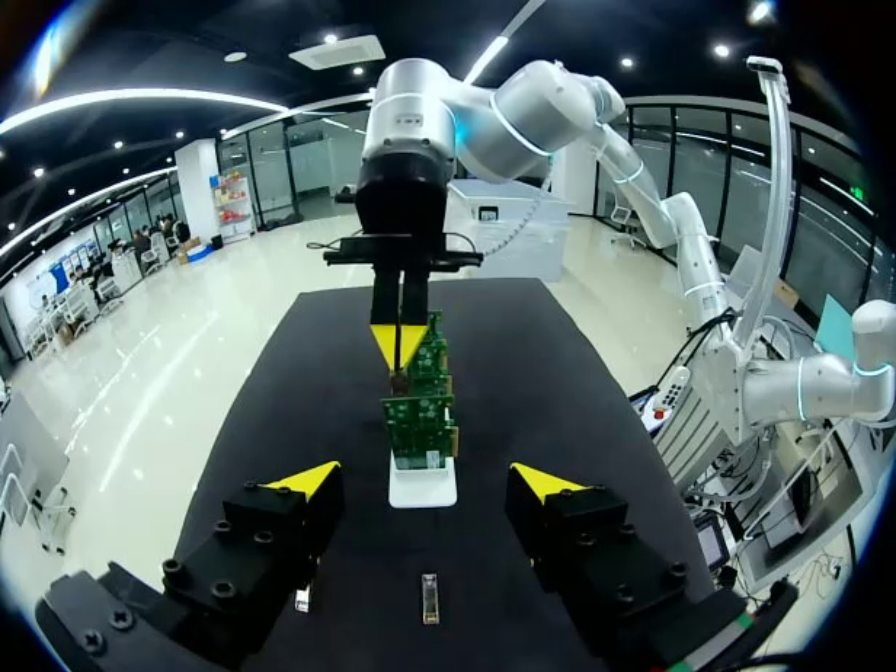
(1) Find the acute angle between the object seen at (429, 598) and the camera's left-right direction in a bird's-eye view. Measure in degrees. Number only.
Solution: 88
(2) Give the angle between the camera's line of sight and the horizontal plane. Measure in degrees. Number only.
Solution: 34
